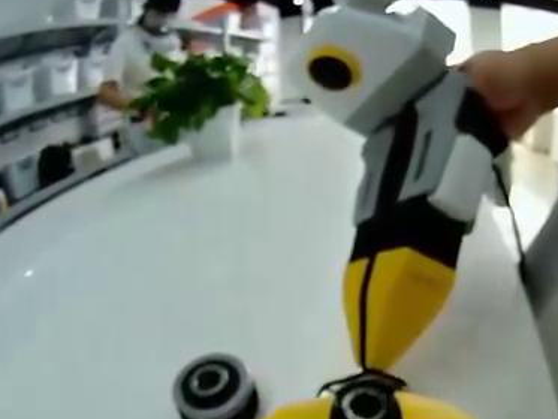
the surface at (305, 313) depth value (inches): 8
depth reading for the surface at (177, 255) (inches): 13
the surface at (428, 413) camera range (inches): 3
